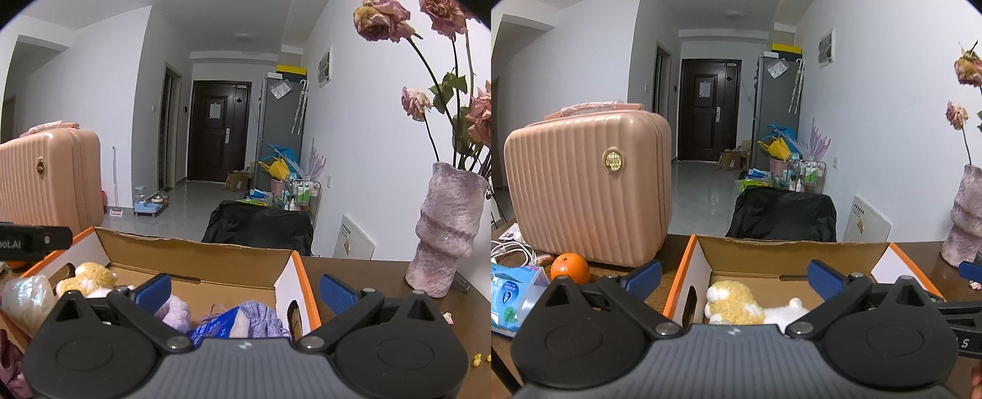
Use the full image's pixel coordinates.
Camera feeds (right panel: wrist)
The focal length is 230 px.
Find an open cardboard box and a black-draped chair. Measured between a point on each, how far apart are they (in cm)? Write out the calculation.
Open cardboard box: at (761, 251), depth ~ 32.6 cm
Black-draped chair: at (782, 214), depth ~ 110.0 cm
Gap in the image plane ~ 19.5 cm
Depth gap = 110.0 - 32.6 = 77.4 cm
Total distance = sqrt(gap in the image plane**2 + depth gap**2) = sqrt(19.5**2 + 77.4**2) = 79.8 cm
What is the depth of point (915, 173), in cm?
77.3
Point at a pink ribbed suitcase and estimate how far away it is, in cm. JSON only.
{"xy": [589, 187], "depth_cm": 26.4}
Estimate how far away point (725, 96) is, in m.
4.12
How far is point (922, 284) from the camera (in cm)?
22.3
